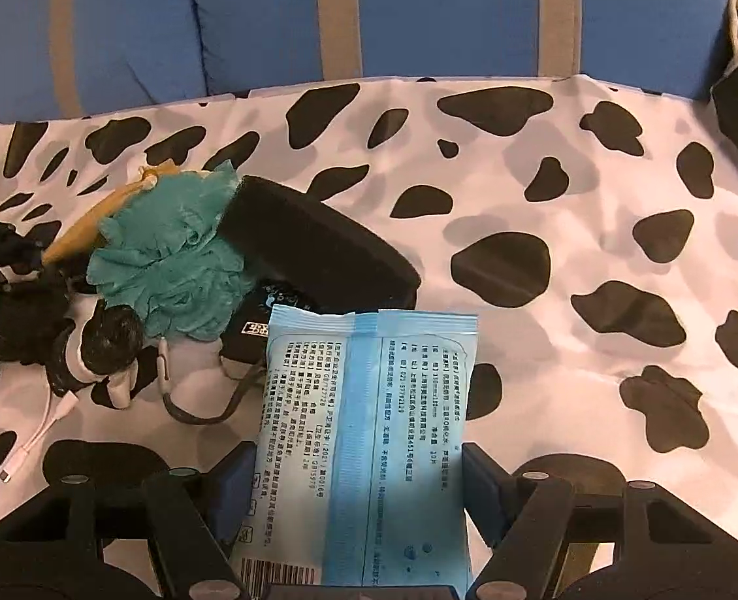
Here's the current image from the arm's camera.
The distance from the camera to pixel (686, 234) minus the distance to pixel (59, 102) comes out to -22 cm.
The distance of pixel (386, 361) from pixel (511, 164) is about 29 cm.
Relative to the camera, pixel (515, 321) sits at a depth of 30 cm.
